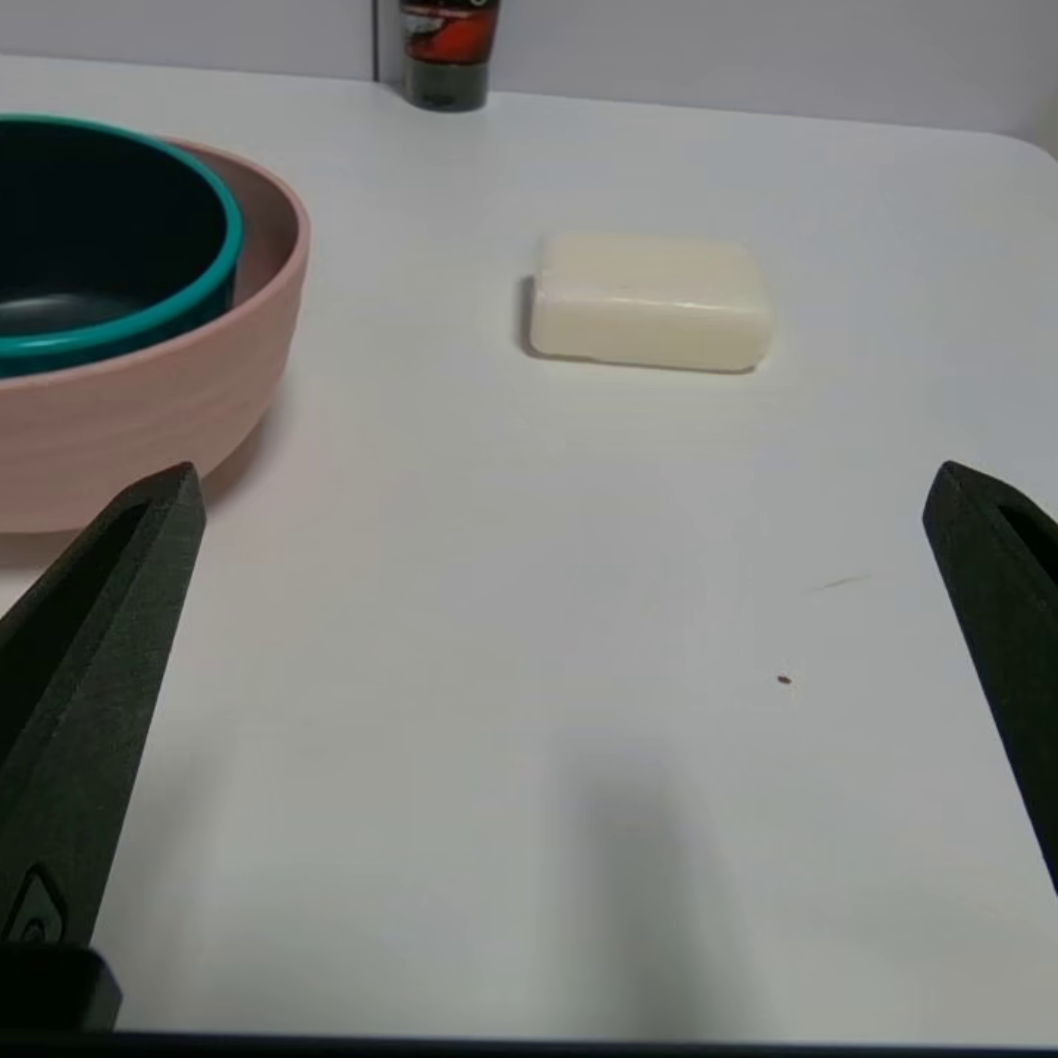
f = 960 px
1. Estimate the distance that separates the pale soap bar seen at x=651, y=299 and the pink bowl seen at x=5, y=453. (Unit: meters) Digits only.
0.218
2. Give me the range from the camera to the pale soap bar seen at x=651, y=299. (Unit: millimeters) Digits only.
337
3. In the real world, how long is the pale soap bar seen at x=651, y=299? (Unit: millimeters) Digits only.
84
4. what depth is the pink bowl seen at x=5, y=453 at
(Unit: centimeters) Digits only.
21.2
